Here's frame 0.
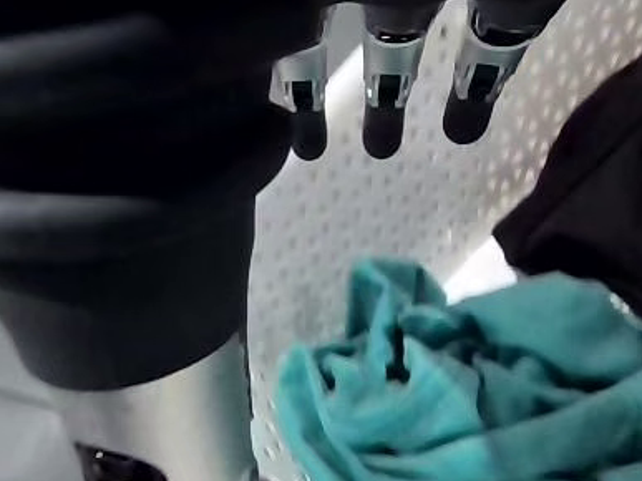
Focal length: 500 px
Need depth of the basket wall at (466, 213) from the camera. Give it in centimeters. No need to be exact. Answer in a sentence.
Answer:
That's 27 cm.
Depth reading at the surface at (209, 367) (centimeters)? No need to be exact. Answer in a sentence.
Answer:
The surface at (209, 367) sits about 7 cm away.
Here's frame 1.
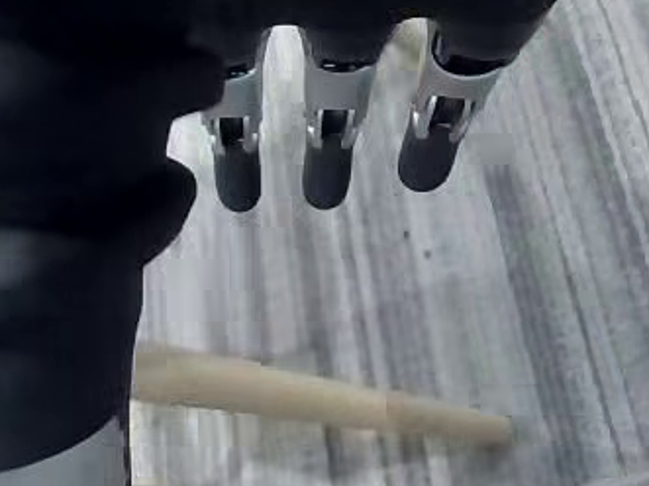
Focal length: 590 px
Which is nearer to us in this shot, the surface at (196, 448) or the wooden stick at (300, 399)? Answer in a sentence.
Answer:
The closer one is the wooden stick at (300, 399).
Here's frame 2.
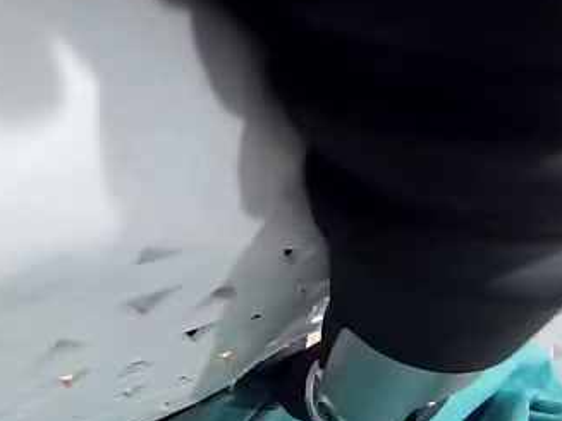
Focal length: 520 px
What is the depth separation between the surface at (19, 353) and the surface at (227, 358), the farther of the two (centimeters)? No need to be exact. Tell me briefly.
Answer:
Just about 4 cm.
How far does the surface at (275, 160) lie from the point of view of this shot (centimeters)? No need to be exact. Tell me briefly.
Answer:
7 cm.
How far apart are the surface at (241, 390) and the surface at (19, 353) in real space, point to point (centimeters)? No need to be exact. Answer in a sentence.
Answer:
The distance is about 6 cm.
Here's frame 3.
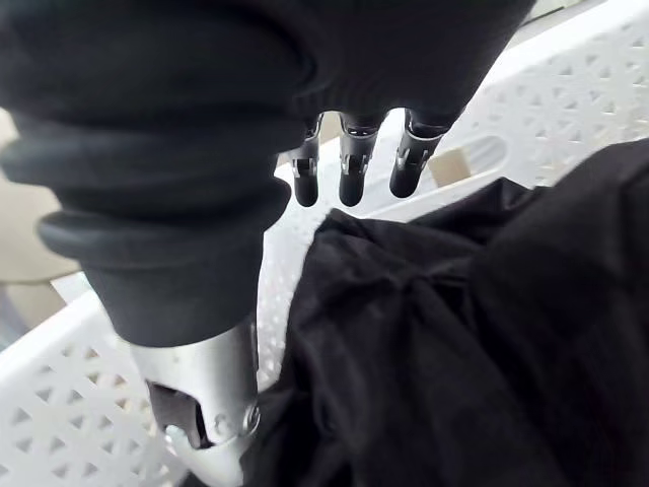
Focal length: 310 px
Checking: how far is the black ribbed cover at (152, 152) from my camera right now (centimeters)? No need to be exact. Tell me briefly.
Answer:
4 cm, roughly.
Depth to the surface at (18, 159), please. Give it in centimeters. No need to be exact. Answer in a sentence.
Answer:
Its depth is about 4 cm.
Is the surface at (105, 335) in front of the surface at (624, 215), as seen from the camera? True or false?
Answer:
false
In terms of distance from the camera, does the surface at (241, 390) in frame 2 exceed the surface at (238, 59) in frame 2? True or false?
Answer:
true
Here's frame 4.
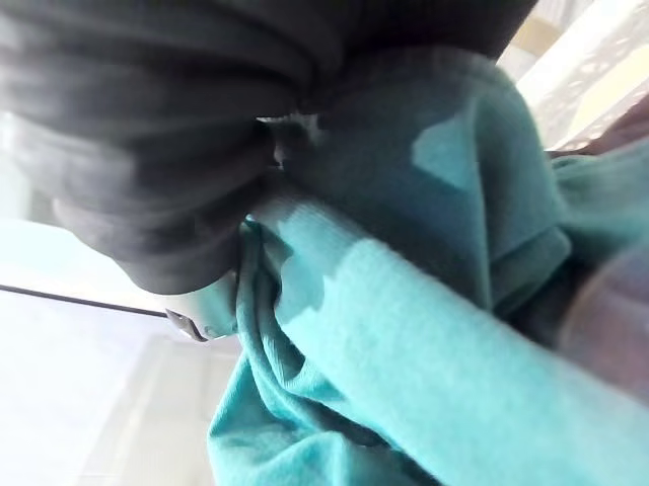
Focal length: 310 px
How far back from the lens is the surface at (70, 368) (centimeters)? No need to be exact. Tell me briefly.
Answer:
About 47 cm from the camera.
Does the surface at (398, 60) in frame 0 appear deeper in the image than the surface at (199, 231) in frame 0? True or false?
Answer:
true
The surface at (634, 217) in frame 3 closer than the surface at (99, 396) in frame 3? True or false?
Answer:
true
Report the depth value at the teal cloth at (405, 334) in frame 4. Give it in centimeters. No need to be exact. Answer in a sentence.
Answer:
Its depth is about 6 cm.
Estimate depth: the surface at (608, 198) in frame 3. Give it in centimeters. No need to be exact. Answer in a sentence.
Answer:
It's 11 cm away.
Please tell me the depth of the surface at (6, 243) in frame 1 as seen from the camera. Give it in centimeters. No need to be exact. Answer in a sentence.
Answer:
I'd estimate 4 cm.
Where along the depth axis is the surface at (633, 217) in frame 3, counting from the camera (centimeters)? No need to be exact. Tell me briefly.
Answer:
Close to 10 cm.
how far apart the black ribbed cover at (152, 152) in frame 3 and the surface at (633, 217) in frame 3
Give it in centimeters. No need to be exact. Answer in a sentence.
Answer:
It's about 14 cm.
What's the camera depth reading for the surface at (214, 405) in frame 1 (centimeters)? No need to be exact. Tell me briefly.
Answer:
Roughly 27 cm.
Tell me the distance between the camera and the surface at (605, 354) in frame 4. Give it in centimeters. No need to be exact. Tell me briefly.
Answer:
Approximately 8 cm.
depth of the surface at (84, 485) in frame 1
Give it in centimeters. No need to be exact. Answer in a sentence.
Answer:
That's 6 cm.
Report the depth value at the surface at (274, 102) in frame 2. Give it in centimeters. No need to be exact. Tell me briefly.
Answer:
About 6 cm from the camera.
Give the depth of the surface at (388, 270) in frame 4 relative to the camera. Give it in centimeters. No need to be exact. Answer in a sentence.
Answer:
It's roughly 6 cm from the lens.
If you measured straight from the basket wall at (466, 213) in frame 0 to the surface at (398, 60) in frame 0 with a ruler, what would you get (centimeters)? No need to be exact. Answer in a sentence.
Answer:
It comes to 13 cm.
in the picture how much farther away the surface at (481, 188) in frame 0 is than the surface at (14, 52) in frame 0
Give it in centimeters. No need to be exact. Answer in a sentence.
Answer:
Depth difference is 22 cm.
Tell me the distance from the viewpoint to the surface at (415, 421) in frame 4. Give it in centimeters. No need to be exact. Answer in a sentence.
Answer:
That's 6 cm.
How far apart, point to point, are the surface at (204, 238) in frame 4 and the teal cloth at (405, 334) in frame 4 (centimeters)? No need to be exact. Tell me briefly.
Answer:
Roughly 5 cm.
